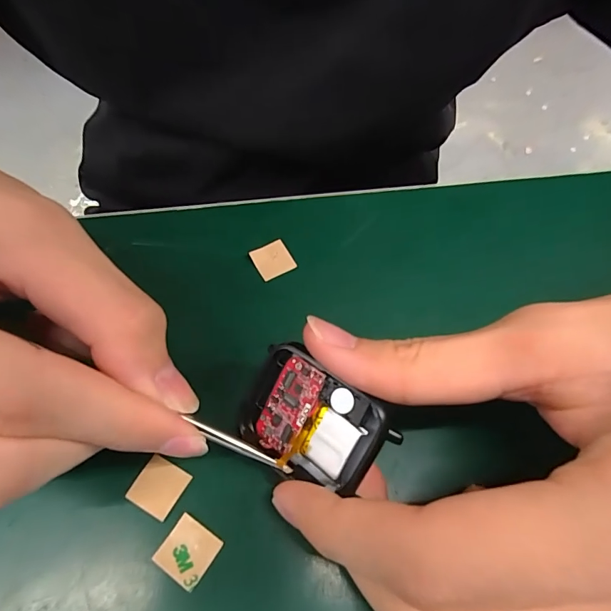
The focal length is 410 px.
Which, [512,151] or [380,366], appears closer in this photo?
[380,366]

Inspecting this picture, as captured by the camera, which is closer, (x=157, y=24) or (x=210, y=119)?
(x=157, y=24)

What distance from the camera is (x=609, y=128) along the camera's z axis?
1.42 m

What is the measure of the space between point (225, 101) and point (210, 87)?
13mm

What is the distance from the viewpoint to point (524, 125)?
4.636 ft

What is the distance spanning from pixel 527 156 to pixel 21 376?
1.54m

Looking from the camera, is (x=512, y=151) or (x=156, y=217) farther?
(x=512, y=151)

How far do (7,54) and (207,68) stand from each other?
1.475 feet

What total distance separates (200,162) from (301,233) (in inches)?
7.73

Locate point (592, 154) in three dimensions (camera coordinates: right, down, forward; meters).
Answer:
(0.913, -0.479, 1.348)

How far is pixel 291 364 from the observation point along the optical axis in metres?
0.13

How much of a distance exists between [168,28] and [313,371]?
0.870ft

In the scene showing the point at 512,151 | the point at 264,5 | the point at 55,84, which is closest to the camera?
the point at 264,5

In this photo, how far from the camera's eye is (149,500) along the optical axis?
4.86 inches

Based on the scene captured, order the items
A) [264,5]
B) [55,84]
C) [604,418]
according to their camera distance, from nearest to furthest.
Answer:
[604,418] < [264,5] < [55,84]

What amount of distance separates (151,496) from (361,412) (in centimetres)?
7.2

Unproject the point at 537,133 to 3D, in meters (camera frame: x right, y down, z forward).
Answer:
(0.774, -0.570, 1.410)

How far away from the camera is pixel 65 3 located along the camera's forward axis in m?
0.26

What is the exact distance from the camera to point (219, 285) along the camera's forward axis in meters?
0.17

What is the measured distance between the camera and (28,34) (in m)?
0.30

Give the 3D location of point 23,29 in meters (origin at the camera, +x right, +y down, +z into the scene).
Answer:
(-0.199, -0.194, 0.295)

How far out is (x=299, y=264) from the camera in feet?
0.57

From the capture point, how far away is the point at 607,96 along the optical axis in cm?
148.7
